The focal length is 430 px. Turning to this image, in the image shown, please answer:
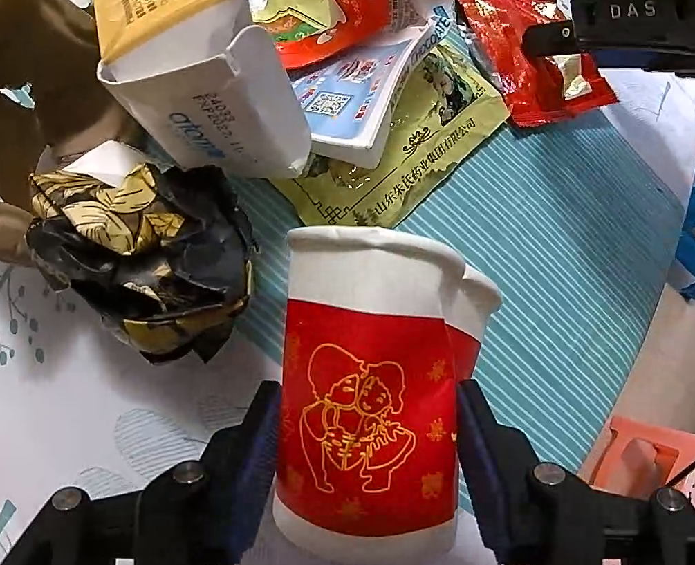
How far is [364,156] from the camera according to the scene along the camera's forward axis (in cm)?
12.4

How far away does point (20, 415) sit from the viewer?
12.6 centimetres

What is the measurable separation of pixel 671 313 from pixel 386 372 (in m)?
1.304

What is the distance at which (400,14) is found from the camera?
141 millimetres

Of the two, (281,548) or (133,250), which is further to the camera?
(281,548)

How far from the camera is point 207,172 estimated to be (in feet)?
0.338

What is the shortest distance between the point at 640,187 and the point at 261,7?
23.0 centimetres

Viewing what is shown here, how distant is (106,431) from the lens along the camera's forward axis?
0.133 m

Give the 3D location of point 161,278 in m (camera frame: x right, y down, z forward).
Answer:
(-0.042, -0.001, 0.090)

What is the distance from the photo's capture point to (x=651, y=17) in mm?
100

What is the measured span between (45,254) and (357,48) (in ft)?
0.431

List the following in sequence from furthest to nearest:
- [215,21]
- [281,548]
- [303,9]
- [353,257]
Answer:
[303,9], [281,548], [353,257], [215,21]

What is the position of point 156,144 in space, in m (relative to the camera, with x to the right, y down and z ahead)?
(-0.078, -0.056, 0.155)

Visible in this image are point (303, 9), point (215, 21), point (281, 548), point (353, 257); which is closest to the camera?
point (215, 21)

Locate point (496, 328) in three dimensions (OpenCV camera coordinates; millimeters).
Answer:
(61, 19, 166)

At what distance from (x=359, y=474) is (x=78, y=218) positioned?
0.284 feet

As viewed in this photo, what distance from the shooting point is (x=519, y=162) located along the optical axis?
0.185 m

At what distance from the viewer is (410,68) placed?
0.448 ft

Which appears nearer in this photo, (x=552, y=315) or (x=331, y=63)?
(x=331, y=63)

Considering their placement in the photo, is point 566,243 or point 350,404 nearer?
point 350,404

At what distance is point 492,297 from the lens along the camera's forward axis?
11.9cm

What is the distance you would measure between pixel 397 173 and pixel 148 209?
0.101 metres

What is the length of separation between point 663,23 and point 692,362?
134.6 centimetres
